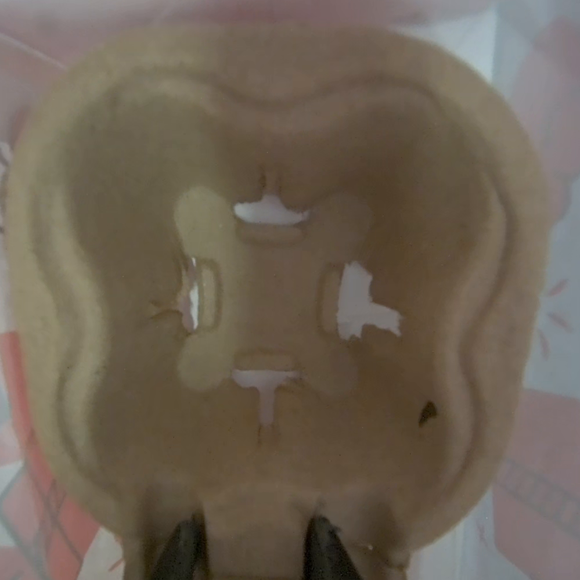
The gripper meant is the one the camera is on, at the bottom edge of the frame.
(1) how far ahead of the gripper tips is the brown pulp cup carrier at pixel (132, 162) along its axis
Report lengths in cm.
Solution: 3 centimetres
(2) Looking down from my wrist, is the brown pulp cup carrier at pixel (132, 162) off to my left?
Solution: yep
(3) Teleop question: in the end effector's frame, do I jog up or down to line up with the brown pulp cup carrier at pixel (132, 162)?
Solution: up
